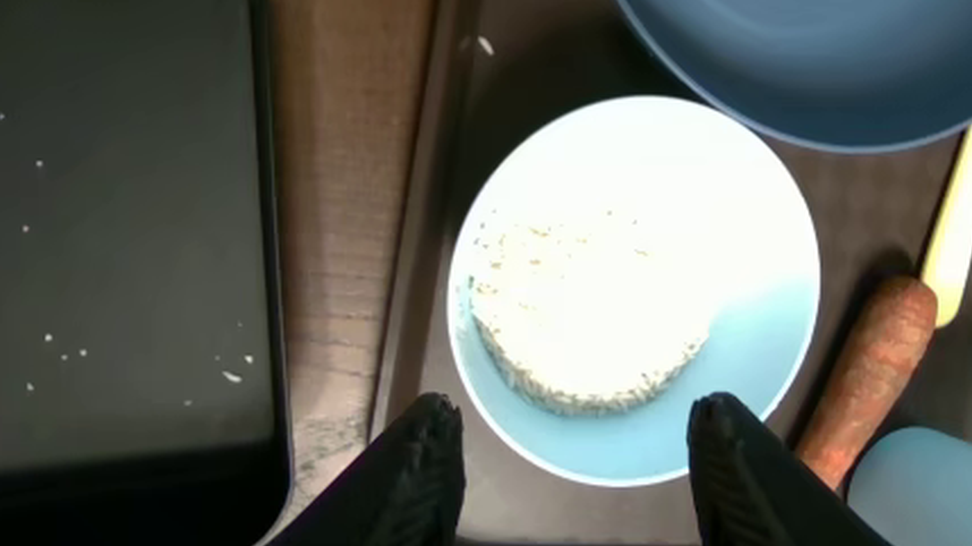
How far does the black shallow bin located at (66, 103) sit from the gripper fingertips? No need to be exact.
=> 20 cm
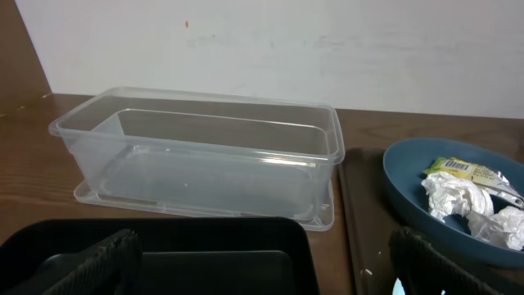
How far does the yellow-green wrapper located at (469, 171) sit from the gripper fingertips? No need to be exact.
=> 35 cm
